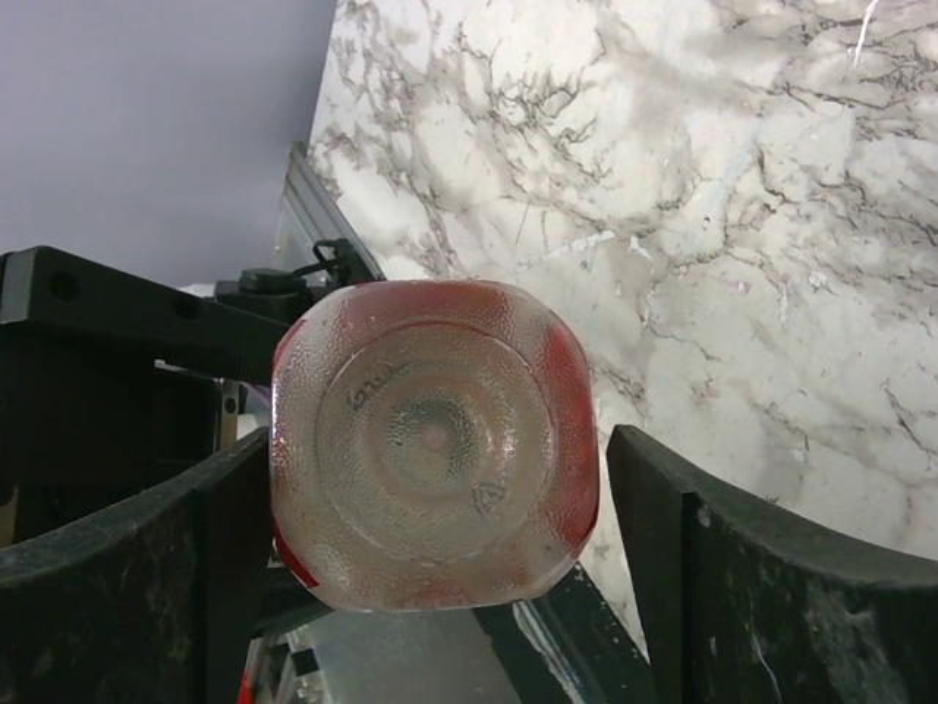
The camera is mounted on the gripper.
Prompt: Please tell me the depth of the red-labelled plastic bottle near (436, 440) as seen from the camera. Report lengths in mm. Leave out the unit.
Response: 123

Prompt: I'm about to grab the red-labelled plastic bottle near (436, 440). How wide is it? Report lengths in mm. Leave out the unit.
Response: 63

